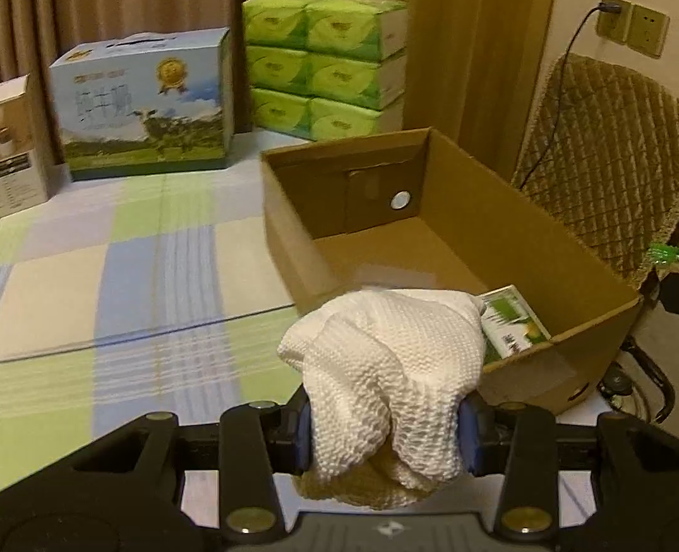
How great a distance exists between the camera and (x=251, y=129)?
33.34 inches

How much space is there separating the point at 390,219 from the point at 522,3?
2.080 feet

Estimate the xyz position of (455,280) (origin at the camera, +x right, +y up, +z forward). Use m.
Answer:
(0.131, -0.005, 0.528)

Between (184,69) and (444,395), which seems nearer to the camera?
(444,395)

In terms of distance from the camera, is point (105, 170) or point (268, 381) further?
point (105, 170)

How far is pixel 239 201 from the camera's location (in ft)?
2.110

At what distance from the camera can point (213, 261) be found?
54.4 cm

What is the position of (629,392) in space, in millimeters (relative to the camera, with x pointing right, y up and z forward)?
(374, -155, 520)

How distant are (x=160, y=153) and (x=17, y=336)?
0.360 meters

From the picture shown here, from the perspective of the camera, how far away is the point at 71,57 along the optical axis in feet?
1.910

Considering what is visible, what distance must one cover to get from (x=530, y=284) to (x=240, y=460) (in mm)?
417

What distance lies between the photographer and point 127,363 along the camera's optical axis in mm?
423

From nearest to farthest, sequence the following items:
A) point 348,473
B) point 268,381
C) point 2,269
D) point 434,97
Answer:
point 348,473
point 268,381
point 2,269
point 434,97

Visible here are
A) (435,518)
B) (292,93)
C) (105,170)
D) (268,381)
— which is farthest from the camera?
(292,93)

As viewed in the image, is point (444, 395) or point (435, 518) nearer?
point (435, 518)

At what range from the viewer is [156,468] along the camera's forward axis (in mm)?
76

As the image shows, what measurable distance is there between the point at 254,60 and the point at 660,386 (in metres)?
0.835

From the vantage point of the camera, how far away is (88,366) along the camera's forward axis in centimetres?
41.5

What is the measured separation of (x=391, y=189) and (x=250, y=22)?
404 mm

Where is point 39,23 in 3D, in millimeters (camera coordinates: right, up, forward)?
(-966, 774, 1100)

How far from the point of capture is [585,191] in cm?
82.3

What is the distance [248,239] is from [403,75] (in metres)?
0.382

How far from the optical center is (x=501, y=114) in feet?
3.274
